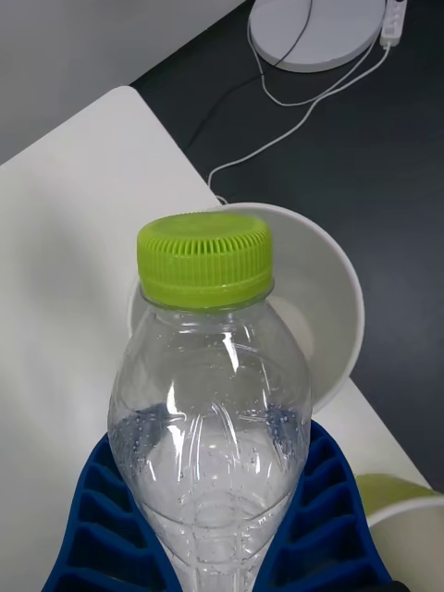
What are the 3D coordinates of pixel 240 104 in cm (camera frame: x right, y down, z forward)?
(10.0, -85.3, 158.8)

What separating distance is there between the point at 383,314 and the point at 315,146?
0.72 metres

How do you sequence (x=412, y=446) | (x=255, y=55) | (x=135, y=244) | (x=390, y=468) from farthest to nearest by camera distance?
(x=255, y=55), (x=412, y=446), (x=135, y=244), (x=390, y=468)

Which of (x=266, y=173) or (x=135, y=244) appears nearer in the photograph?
(x=135, y=244)

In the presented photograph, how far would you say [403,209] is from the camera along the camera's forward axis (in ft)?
4.27

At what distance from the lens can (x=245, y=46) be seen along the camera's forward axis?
66.41 inches

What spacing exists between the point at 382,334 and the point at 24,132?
1719mm

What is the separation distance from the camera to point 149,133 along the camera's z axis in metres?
0.69

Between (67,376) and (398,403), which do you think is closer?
(67,376)

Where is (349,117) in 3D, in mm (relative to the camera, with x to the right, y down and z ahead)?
(528, -735, 1455)

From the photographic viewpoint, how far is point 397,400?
1.14m

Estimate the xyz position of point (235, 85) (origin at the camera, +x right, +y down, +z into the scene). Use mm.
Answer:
(77, -964, 1629)

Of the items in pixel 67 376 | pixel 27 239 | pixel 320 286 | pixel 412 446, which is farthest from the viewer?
pixel 412 446

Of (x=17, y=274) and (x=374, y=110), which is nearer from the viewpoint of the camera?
(x=17, y=274)

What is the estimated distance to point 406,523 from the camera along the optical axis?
1.481 ft

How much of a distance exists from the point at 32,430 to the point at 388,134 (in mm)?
1520

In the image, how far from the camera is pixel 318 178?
140.6cm

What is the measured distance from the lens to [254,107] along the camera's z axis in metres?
1.57

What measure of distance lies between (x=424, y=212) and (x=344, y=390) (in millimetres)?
1055

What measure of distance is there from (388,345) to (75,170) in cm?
104.6

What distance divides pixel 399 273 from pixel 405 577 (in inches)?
39.04

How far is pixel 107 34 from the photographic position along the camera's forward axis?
1511 millimetres

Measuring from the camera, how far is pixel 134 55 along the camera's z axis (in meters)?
1.66
